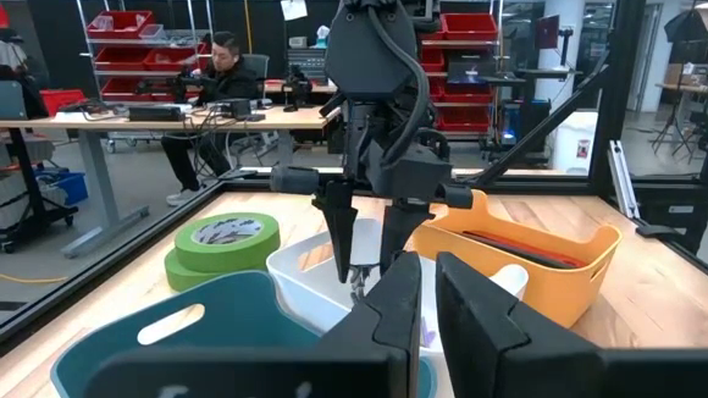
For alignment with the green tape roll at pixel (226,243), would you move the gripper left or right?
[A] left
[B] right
A
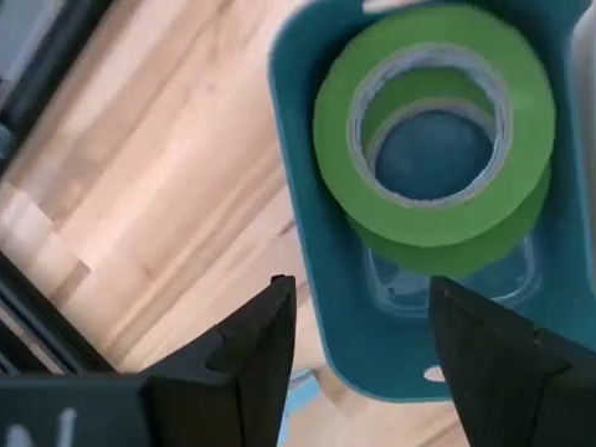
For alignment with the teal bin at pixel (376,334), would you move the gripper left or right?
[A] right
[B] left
A
